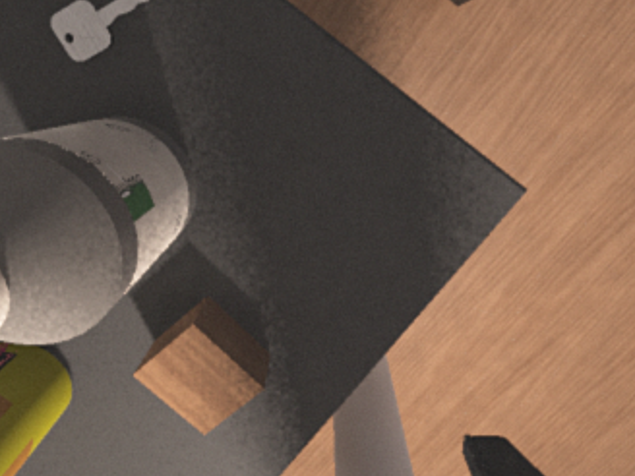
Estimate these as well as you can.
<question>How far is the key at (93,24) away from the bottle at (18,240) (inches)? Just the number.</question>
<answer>5.0</answer>
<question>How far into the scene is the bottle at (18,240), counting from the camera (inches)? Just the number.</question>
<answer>5.0</answer>
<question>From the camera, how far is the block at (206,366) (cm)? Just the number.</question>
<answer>23.3</answer>
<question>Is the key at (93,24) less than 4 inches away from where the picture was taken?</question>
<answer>nope</answer>
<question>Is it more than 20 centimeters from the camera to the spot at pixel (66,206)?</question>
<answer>nope</answer>
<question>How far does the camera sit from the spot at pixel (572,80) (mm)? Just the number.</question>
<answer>865</answer>
